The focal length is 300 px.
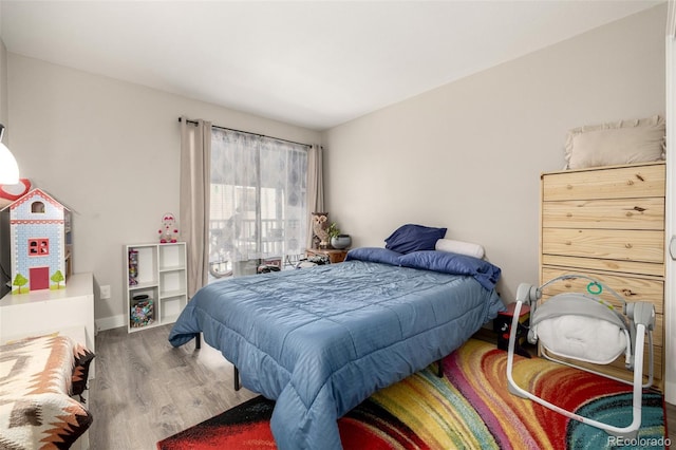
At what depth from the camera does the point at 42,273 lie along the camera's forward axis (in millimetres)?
2354

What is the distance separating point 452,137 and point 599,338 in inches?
92.8

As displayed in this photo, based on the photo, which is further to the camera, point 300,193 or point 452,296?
point 300,193

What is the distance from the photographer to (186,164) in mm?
3613

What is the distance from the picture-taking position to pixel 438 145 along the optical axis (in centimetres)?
352

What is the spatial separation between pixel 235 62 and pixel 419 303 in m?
2.69

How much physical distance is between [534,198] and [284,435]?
2.77 meters

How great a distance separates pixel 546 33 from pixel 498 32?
43 centimetres

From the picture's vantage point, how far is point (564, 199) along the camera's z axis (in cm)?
229

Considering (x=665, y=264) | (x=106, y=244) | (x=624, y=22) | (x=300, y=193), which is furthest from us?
(x=300, y=193)

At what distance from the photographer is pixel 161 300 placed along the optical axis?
11.1 feet

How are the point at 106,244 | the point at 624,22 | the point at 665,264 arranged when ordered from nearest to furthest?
the point at 665,264
the point at 624,22
the point at 106,244

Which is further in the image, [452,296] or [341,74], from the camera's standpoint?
[341,74]

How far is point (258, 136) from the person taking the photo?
420 centimetres

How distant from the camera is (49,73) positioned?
2.88 metres

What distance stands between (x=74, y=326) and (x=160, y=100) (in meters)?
2.54

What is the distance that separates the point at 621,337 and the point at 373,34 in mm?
2608

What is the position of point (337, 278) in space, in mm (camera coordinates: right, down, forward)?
(-5, 476, 2695)

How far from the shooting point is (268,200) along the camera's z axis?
14.3 feet

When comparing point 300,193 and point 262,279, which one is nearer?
point 262,279

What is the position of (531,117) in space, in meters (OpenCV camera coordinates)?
(1.80, -1.00, 2.80)

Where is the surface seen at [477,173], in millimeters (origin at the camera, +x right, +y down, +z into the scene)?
(1479, -541, 3189)

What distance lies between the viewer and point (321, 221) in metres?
4.61
